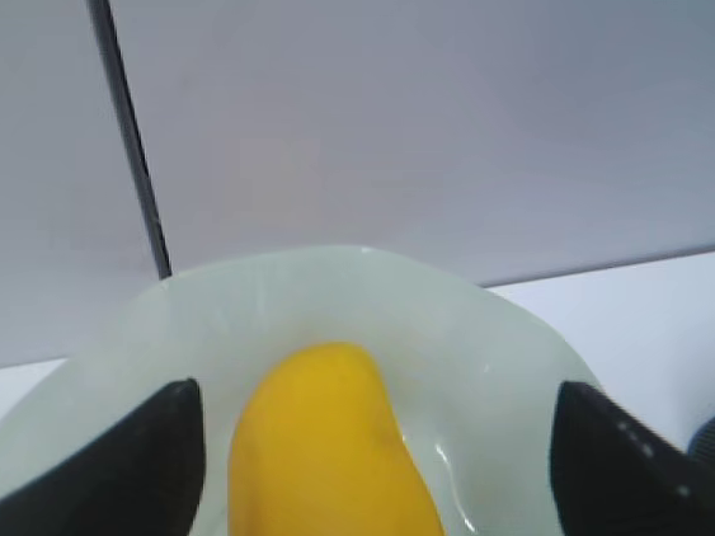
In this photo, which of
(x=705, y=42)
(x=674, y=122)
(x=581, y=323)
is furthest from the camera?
(x=581, y=323)

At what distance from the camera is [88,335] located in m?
0.253

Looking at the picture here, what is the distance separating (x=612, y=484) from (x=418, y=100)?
12.8cm

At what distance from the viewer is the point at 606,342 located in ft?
0.970

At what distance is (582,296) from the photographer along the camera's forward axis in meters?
0.309

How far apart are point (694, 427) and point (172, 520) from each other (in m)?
0.247

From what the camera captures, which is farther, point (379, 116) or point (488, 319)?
point (488, 319)

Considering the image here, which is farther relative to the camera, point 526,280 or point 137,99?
point 526,280

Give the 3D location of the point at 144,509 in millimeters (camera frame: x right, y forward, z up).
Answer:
(-31, 94, -36)

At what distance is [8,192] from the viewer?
186 mm

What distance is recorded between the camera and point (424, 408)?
0.244 meters

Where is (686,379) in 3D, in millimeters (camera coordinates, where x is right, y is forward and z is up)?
(151, 289, -51)

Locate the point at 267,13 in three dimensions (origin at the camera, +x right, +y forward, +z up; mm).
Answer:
(-23, 160, 65)

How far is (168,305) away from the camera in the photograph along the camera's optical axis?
21.9 centimetres

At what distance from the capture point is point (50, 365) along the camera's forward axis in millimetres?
259

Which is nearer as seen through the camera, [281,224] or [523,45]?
[523,45]

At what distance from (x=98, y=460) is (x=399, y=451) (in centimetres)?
13.7

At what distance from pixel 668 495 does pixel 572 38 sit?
145 mm

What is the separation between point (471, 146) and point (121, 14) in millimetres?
116

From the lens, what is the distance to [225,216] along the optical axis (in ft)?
0.687

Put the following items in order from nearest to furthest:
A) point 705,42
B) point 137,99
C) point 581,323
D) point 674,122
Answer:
point 137,99 < point 705,42 < point 674,122 < point 581,323

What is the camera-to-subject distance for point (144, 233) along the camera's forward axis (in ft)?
0.701

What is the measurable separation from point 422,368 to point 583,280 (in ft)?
0.405
